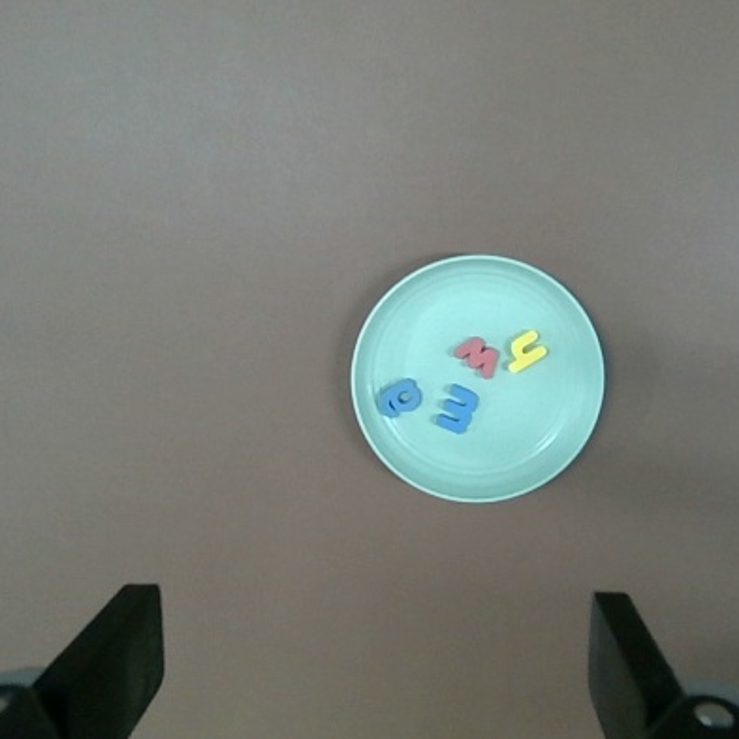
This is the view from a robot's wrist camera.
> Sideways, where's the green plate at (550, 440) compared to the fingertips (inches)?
right 4.4
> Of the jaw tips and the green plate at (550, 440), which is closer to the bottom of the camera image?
The jaw tips
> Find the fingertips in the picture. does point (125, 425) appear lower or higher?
Higher
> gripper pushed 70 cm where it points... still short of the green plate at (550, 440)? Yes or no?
No
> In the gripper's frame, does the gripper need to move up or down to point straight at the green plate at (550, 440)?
down
